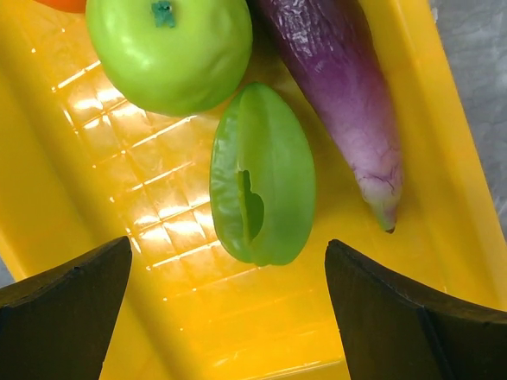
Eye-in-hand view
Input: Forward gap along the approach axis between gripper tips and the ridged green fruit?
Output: 3.6 cm
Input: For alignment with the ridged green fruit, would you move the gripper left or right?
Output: Right
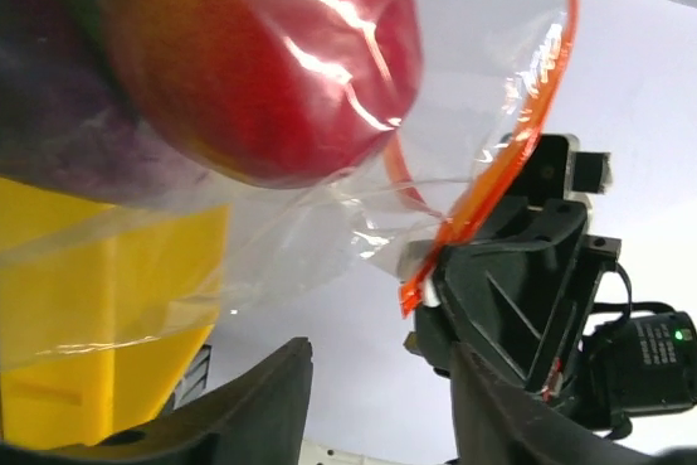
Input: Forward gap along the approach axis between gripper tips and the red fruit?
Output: 1.1 cm
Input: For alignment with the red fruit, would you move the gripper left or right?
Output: Left
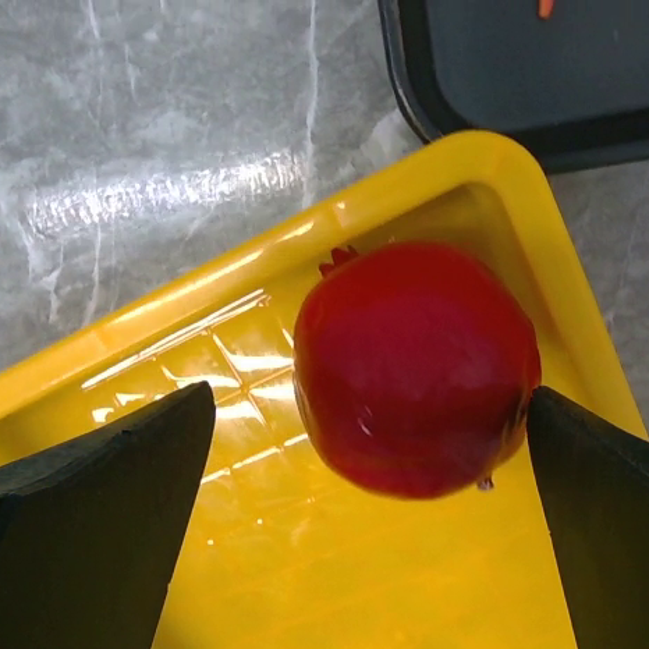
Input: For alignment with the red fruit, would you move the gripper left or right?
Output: Right
